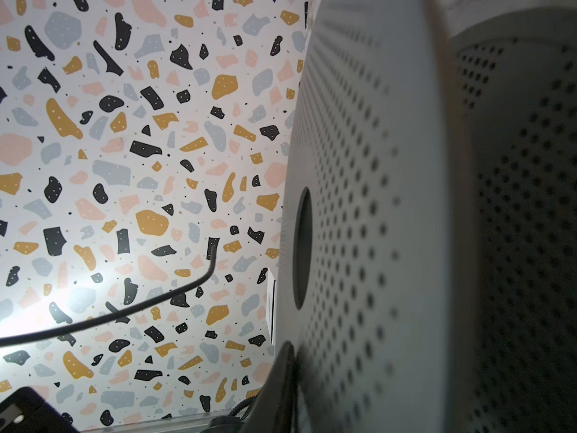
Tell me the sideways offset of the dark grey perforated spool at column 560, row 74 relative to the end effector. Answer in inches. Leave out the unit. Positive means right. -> +3.3
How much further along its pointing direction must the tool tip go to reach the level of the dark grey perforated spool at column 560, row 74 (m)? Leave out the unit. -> 0.029
